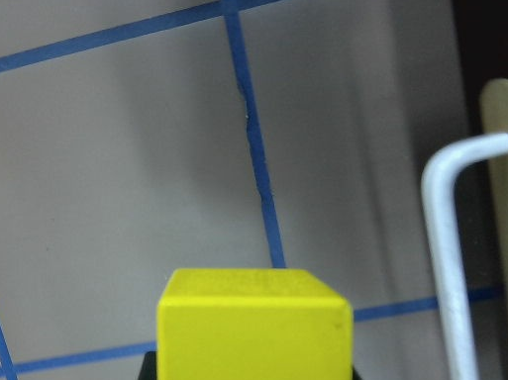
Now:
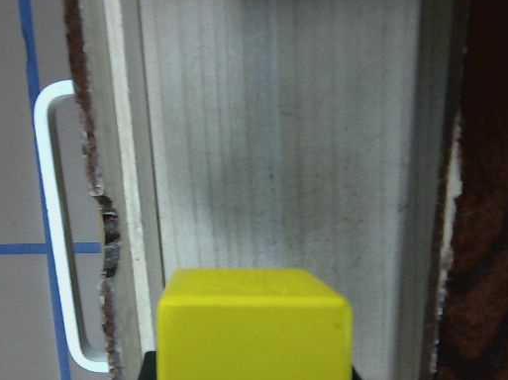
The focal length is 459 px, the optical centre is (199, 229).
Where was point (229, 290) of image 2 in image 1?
moved
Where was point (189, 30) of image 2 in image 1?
out of view
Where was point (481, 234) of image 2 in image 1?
out of view
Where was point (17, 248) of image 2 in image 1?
hidden
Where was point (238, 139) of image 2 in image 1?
out of view
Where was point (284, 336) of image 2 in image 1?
moved
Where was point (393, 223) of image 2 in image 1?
out of view
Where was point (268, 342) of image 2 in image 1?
moved
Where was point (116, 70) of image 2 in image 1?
out of view
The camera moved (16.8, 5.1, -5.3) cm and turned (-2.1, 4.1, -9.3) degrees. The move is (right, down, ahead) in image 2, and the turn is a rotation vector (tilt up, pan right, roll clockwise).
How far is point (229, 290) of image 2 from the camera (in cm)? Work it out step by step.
In image 1: it moved, so can't triangulate
Depth ≈ 12.1 cm
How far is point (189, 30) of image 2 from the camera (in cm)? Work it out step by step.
In image 1: out of view, so can't triangulate
Depth ≈ 25.9 cm
